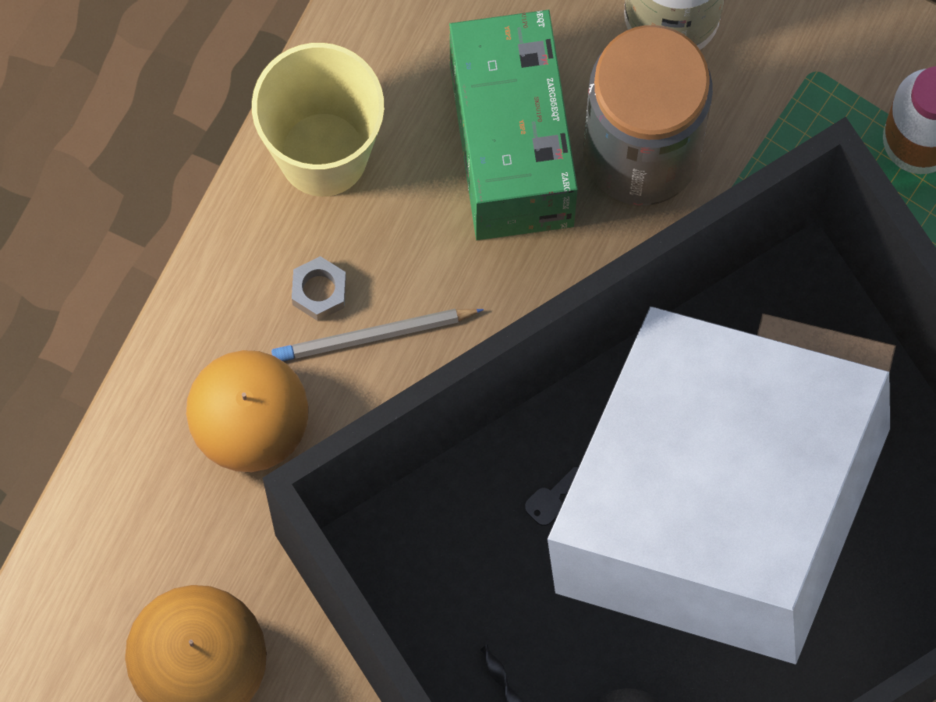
Depth estimate for the jar at <647, 115>, please. (Unit: meters) Round it. Roughly 2.5m.
If you measured straight from the cup at <319, 115> to the point at <455, 520> with a ruler, what would you get in meters? Round it. Roughly 0.3m.
How far back from the lens is the point at <804, 290> in meters? Round it. Roughly 2.6m.
Camera distance of the point at <249, 449> in meters? Round it. Roughly 2.5m.
What's the z-distance of the cup at <319, 115> from the camera in meters? Round it. Roughly 2.6m.
What distance is the pencil at <373, 334> from the camera at in meters? Round it. Roughly 2.6m.
Depth estimate for the nut at <313, 271>, please. (Unit: meters) Round it. Roughly 2.6m.
Work out how far the point at <534, 431> is from the camera's viewpoint. (Unit: meters) Round it. Roughly 2.6m.
